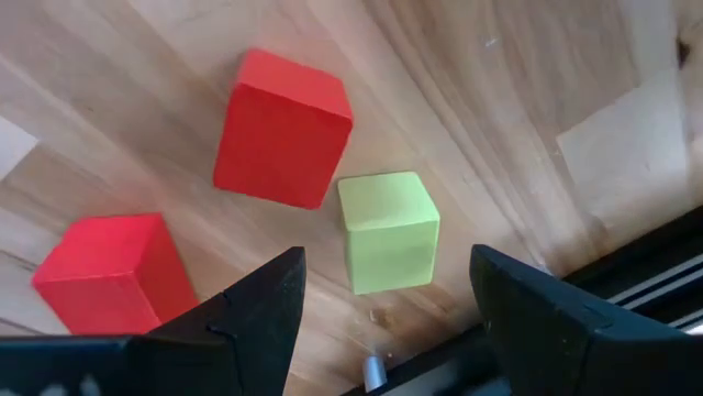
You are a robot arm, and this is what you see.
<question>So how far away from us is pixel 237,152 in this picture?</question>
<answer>86 mm</answer>
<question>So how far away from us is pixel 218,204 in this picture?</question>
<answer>131 mm</answer>
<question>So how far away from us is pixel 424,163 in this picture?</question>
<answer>133 mm</answer>
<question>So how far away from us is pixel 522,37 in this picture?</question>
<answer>111 mm</answer>
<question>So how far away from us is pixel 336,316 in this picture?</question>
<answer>179 mm</answer>
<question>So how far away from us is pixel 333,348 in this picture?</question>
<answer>196 mm</answer>
